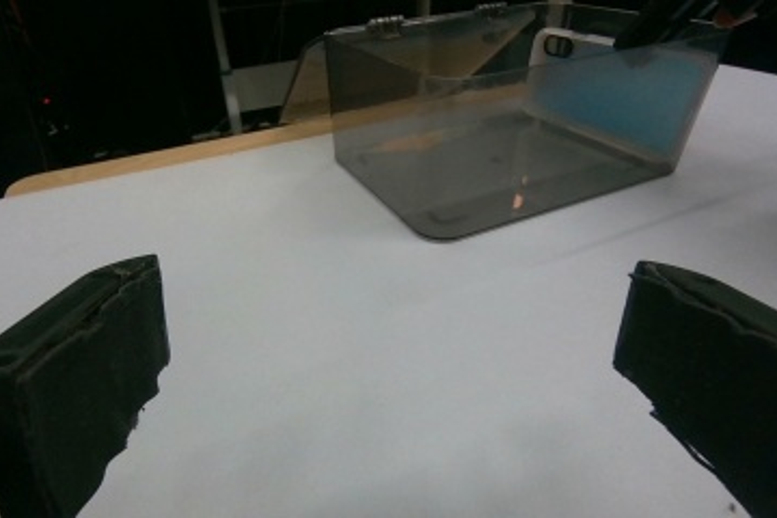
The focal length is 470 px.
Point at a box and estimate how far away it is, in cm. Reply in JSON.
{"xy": [503, 119], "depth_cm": 25.3}
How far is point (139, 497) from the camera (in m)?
0.168
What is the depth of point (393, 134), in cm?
28.7
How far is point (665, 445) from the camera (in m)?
0.174
